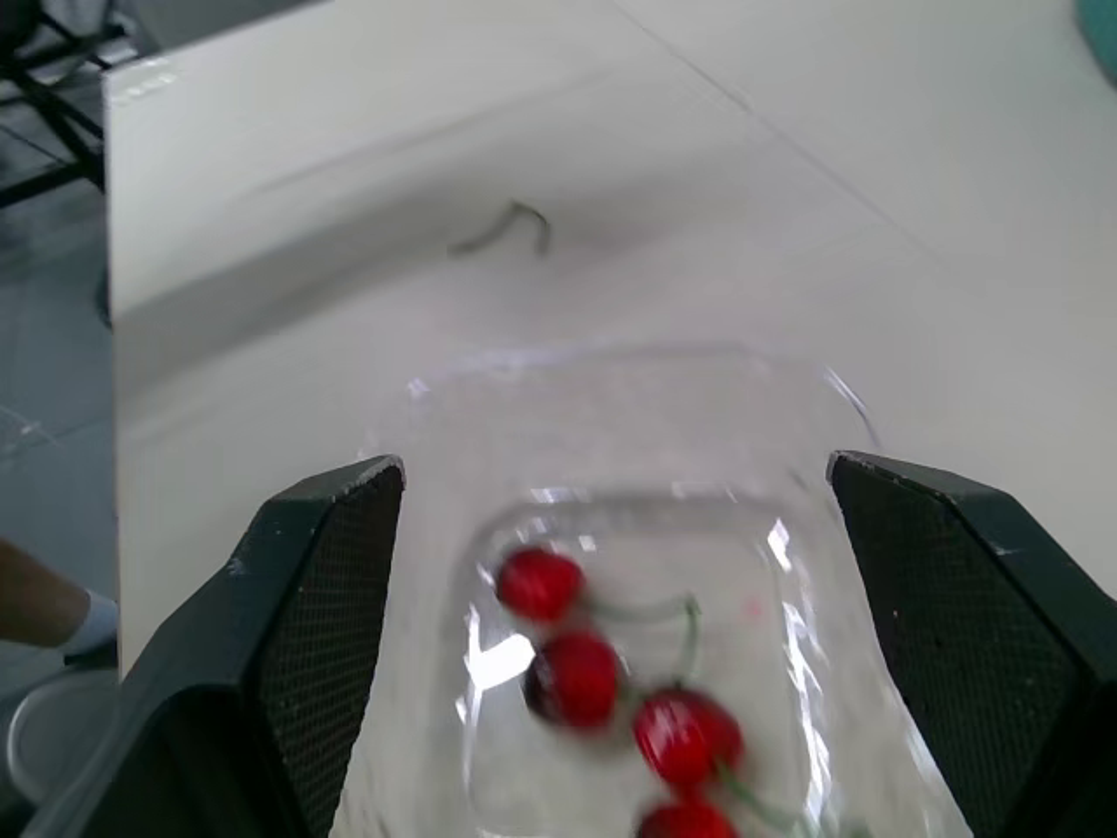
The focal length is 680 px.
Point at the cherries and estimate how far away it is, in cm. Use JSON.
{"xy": [576, 673], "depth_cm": 20.1}
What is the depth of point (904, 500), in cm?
8.3
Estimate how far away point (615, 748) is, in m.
0.211
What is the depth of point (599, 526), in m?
0.259
